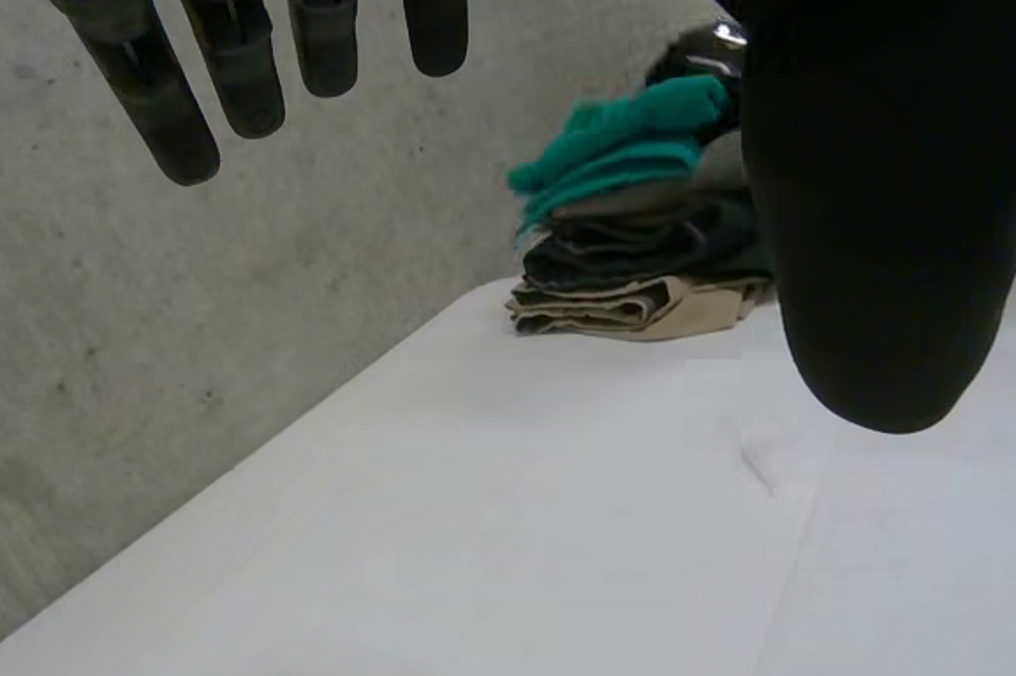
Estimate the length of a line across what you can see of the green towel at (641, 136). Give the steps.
Real span ≈ 21.7 cm
Edges: (509, 183), (727, 106)
Span in the image = √((727 - 509)² + (183 - 106)²) = 231 px
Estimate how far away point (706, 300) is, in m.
0.57
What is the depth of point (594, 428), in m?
0.49
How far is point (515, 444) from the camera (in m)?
0.51
